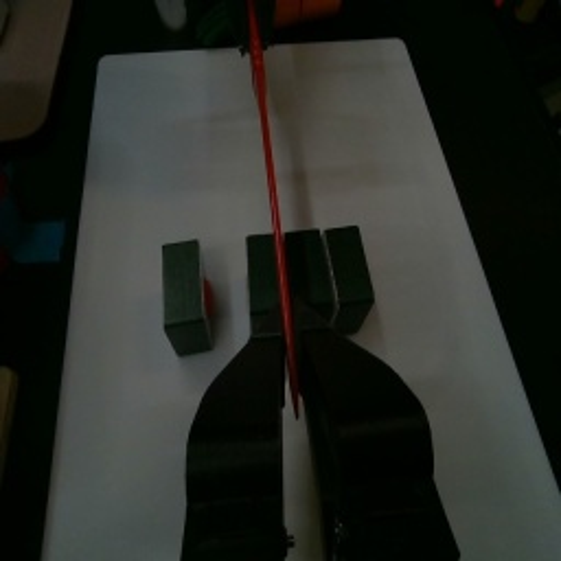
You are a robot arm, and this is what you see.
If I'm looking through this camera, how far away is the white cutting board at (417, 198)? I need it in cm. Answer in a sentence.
The white cutting board at (417, 198) has a depth from the camera of 23.5 centimeters.

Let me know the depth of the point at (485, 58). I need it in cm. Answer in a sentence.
The z-distance from the camera to the point at (485, 58) is 28.1 centimeters.

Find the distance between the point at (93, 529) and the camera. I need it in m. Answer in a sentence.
The point at (93, 529) appears at a camera distance of 0.165 meters.

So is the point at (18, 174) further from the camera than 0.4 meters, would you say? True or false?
false

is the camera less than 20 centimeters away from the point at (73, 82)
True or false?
false

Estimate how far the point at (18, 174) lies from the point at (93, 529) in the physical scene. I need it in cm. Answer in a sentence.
Measured point to point, the point at (93, 529) and the point at (18, 174) are 17.6 centimeters apart.

